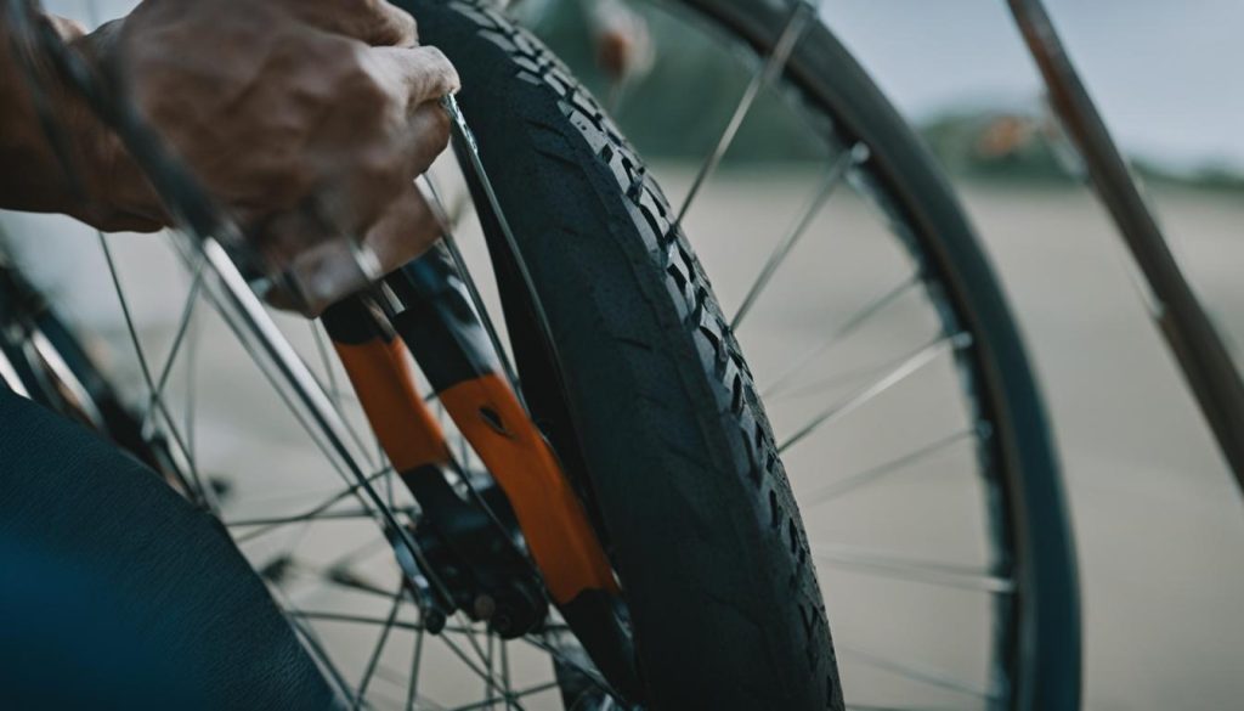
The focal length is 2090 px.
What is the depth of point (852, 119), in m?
1.407
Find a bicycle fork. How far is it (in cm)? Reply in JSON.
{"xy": [468, 496], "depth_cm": 108.4}
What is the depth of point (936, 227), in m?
1.439
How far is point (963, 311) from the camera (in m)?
1.471
